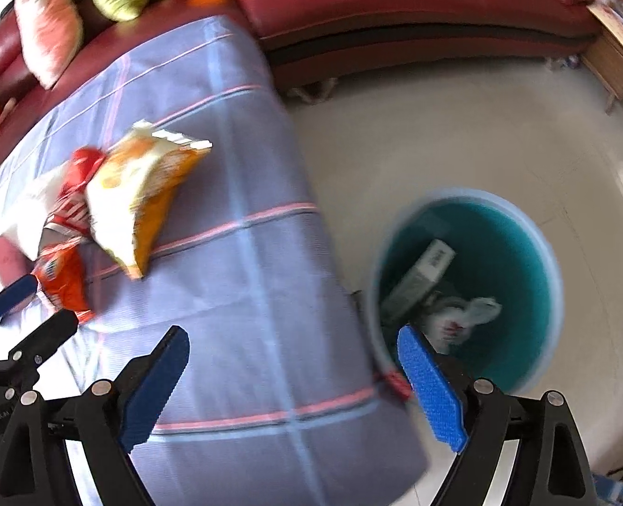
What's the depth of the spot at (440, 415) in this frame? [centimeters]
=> It's roughly 7.0 centimeters from the lens.
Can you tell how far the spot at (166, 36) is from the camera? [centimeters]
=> Looks like 34.2 centimeters.
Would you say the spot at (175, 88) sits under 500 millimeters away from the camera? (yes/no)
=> yes
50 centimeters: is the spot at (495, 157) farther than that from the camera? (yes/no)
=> yes
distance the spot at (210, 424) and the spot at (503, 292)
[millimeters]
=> It comes to 378 millimeters.
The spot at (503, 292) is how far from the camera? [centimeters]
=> 32.9 centimeters.
